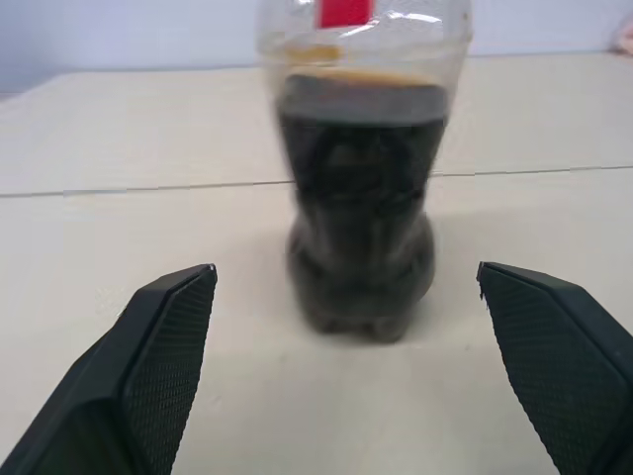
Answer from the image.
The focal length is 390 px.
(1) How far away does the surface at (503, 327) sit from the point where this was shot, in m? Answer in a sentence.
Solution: From the lens, the surface at (503, 327) is about 0.091 meters away.
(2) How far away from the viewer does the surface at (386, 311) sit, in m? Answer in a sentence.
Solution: The distance from the camera to the surface at (386, 311) is 0.142 meters.
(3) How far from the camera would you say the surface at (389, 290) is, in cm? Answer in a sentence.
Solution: From the viewpoint of this photo, the surface at (389, 290) is 13.9 centimeters away.
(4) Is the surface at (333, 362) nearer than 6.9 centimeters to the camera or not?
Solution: nope
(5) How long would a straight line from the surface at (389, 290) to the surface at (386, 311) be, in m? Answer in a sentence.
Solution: Measured point to point, the surface at (389, 290) and the surface at (386, 311) are 0.008 meters apart.
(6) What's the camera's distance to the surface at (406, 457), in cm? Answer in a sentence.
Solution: The camera is separated from the surface at (406, 457) by 11.4 centimeters.
